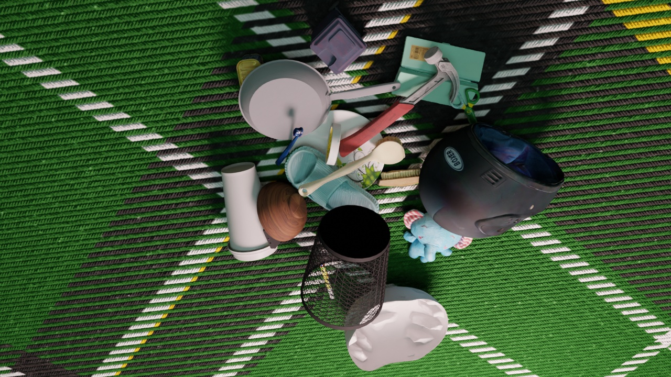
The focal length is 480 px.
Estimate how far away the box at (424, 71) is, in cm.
107.2
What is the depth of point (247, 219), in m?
1.112
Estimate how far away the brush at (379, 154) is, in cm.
108.6
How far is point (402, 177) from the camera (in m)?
1.167
